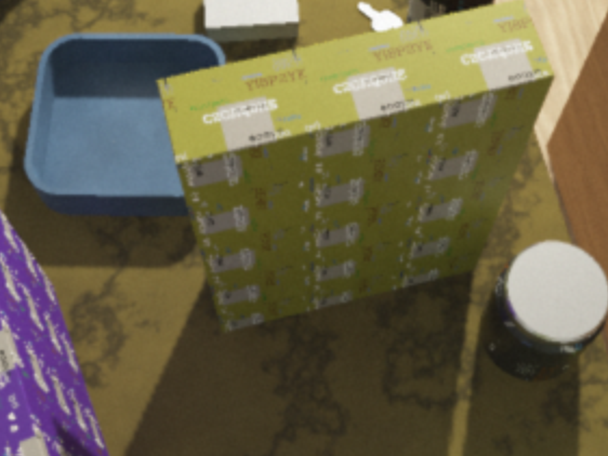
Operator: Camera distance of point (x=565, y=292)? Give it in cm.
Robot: 73.7 centimetres
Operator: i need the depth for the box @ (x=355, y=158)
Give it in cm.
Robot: 59.8 centimetres
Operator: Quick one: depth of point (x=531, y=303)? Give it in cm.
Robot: 73.4 centimetres
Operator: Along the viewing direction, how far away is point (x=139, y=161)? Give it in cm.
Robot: 89.2 centimetres
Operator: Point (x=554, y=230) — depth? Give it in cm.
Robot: 87.0 centimetres
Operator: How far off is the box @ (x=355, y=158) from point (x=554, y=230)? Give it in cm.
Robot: 32.7 centimetres
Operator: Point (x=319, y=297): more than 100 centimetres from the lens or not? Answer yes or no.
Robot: No
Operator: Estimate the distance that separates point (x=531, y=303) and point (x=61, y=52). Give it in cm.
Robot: 45.2 centimetres
